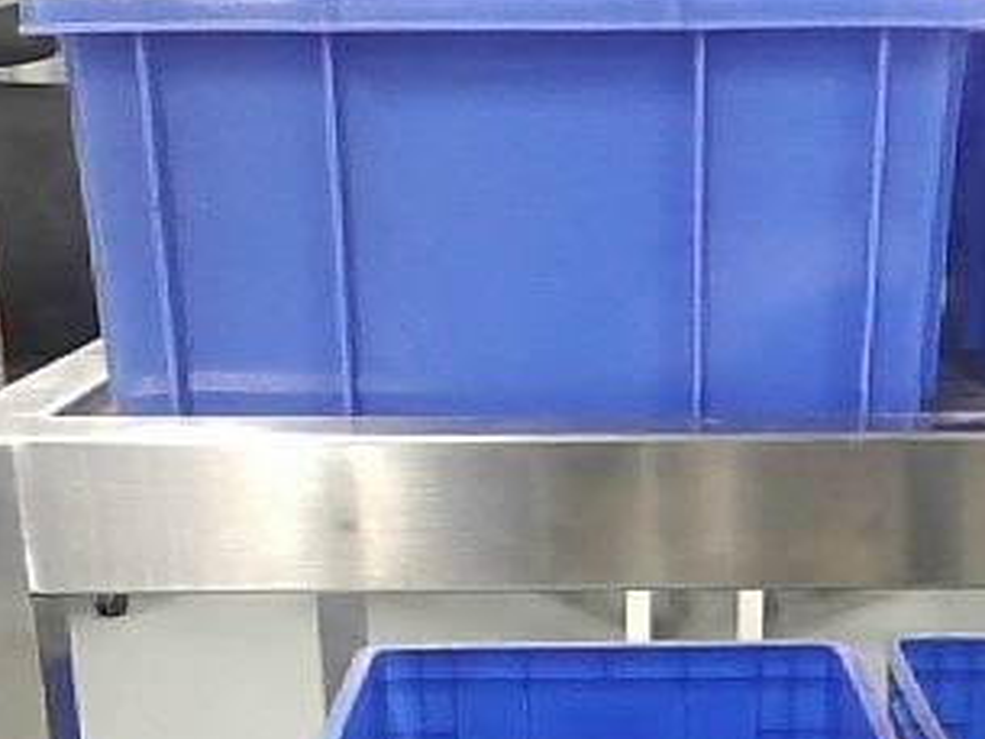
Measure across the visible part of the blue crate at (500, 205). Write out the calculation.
Physical span ≈ 32.1 cm
Endpoints: (93, 208), (949, 202)
Span in pixels = √((949 - 93)² + (208 - 202)²) = 856 px
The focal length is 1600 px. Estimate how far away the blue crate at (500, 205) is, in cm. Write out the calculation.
Depth = focal length × physical span / span in pixels = 1600 × 32.1 / 856 = 60.0 cm
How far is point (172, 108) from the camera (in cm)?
59.3
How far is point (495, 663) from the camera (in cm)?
135.2
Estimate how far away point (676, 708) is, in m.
1.38
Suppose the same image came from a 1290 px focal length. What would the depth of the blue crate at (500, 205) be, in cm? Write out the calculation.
Depth = focal length × physical span / span in pixels = 1290 × 32.1 / 856 = 48.4 cm
